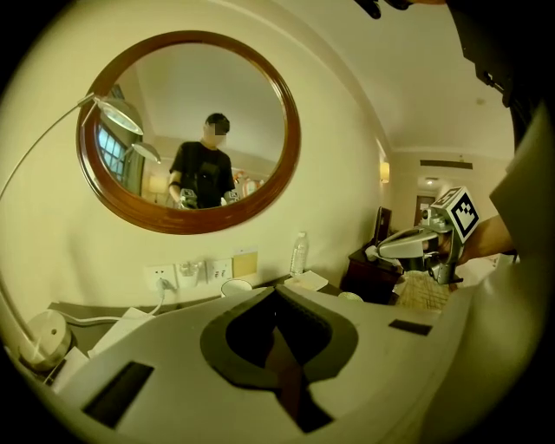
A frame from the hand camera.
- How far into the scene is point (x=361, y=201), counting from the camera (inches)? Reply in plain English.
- Roughly 45.8 inches from the viewpoint.
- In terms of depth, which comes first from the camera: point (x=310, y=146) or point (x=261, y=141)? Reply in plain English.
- Pretty sure it's point (x=261, y=141).
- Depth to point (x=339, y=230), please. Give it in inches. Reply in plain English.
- It's about 36.1 inches away.
